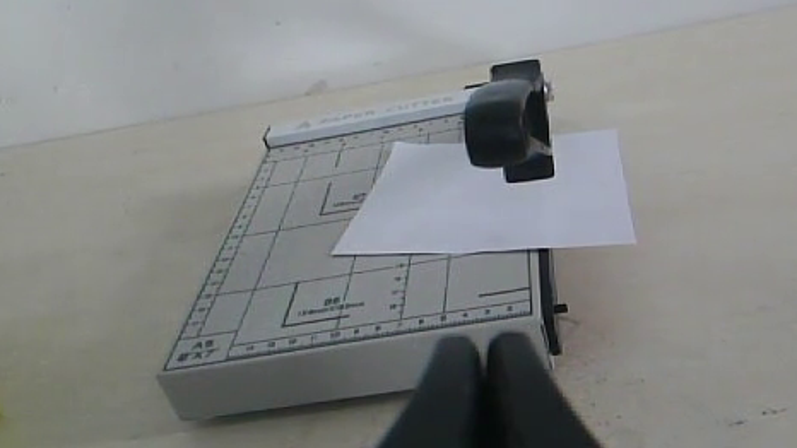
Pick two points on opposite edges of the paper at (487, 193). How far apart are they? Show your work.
True size ~ 14.5 cm
Endpoints: (365, 201), (625, 186)
Size in the image = sqrt((625 - 365)**2 + (201 - 186)**2) = 260 px
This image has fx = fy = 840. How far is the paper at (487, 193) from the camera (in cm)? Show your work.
Distance from the camera = focal length * true size / size in the image = 840 * 14.5 / 260 = 46.8 cm
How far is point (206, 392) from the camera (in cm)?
39.0
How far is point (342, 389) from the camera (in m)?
0.387
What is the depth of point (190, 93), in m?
0.727
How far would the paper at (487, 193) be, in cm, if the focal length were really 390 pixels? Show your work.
Distance from the camera = focal length * true size / size in the image = 390 * 14.5 / 260 = 21.8 cm
